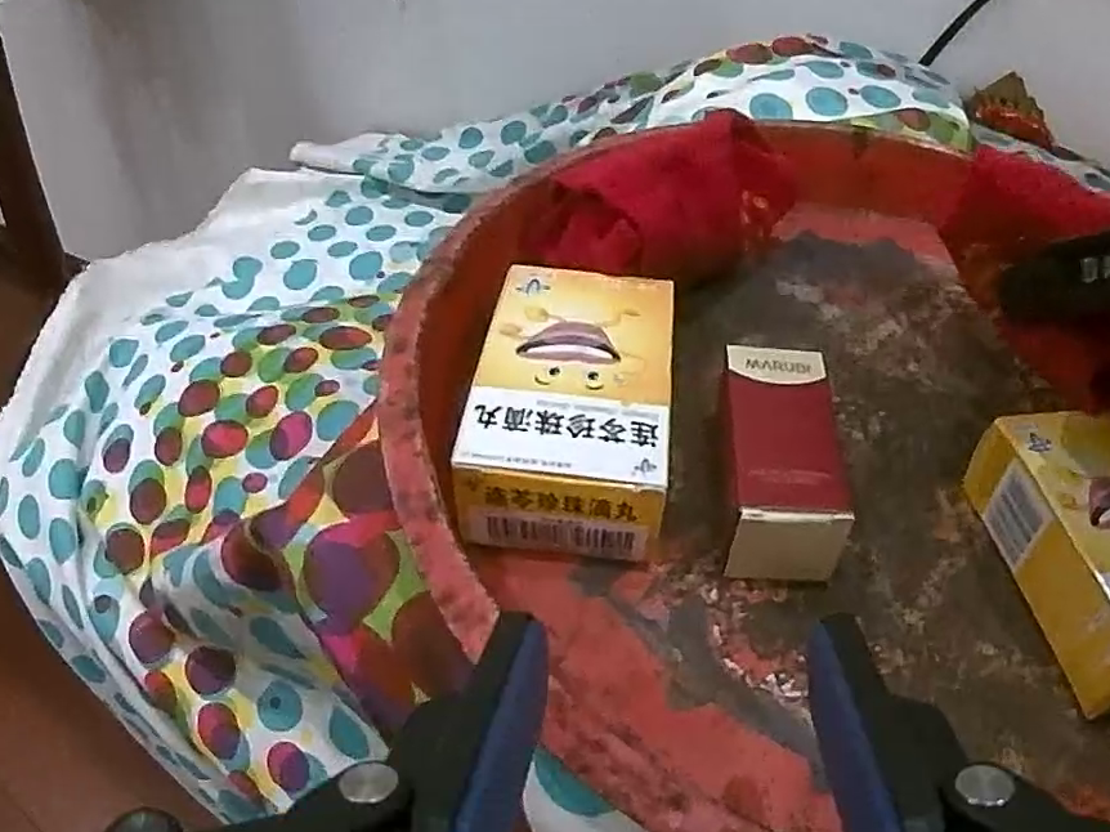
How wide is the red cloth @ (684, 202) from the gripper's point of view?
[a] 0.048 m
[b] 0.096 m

a

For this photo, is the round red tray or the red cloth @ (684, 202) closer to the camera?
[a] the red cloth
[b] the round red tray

b

